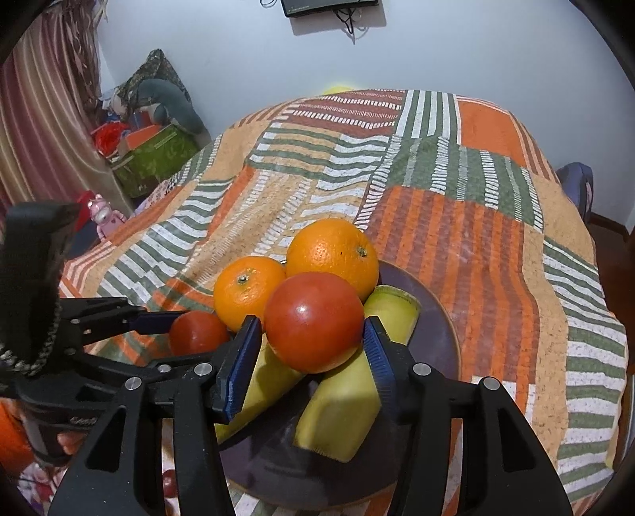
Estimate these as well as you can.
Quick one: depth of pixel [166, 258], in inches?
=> 11.9 in
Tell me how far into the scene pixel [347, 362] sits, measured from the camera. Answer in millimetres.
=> 123 mm
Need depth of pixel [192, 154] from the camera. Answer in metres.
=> 1.360 m
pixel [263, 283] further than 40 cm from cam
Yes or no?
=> no
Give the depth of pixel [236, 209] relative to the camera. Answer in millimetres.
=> 307 mm
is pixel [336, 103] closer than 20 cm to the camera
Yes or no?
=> no
